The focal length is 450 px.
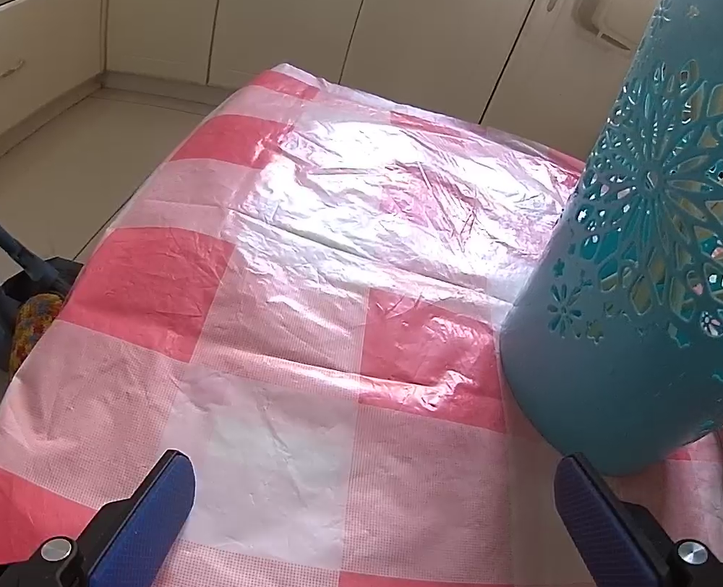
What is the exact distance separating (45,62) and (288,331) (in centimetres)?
121.5

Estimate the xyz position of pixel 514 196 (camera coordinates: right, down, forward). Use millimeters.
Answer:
(100, -65, 279)

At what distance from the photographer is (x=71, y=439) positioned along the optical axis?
4.20 inches

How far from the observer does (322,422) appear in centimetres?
13.7

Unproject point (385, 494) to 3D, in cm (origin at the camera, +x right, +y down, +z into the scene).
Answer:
(0.7, 6.1, 12.5)

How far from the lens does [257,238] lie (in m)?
0.18

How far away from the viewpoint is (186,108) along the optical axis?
3.752 feet

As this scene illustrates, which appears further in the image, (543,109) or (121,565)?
(543,109)

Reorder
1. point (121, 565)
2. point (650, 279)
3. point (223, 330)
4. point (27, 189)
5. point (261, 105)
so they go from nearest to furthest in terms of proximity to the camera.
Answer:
point (121, 565)
point (650, 279)
point (223, 330)
point (261, 105)
point (27, 189)

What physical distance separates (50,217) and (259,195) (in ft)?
2.73

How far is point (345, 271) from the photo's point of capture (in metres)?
0.19

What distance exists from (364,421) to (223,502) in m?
0.05

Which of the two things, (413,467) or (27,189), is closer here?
(413,467)

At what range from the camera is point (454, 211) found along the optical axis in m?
0.24

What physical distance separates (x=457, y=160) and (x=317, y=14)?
907mm

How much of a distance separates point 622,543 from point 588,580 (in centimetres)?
7.5

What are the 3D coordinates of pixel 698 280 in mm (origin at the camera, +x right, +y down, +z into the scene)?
(84, -5, 88)

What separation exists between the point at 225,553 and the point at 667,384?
0.13 meters

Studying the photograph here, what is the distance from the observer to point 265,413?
0.13 m

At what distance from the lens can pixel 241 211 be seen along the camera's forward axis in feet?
0.63

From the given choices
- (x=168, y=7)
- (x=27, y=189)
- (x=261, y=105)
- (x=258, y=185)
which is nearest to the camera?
(x=258, y=185)

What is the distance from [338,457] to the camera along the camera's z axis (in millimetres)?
130

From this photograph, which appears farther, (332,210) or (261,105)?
(261,105)
